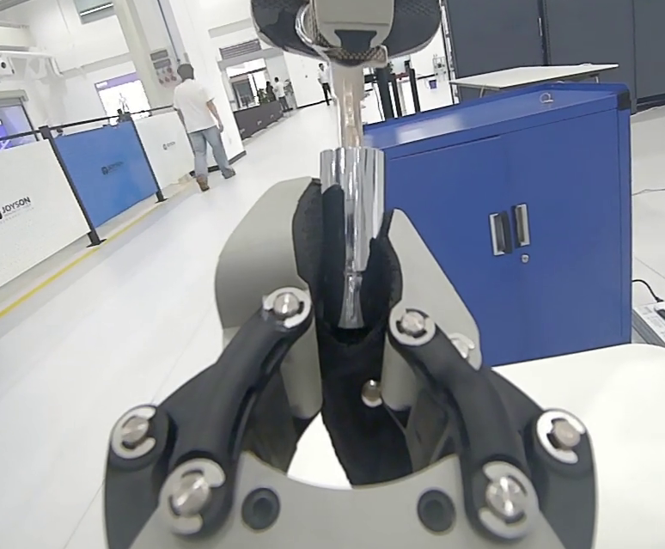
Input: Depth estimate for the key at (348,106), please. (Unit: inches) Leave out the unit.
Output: 4.7
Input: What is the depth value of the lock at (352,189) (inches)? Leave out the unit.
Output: 4.4
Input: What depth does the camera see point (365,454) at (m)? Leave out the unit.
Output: 0.122
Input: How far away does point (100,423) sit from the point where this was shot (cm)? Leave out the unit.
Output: 160.7
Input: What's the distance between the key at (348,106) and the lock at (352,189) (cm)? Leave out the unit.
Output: 2.8
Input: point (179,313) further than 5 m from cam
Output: No.
